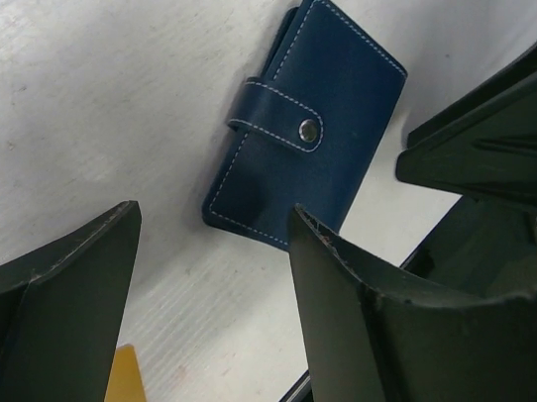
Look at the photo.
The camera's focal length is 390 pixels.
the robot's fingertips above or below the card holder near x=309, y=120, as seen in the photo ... below
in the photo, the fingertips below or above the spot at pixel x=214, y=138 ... below
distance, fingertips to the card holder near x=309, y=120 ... 57 mm
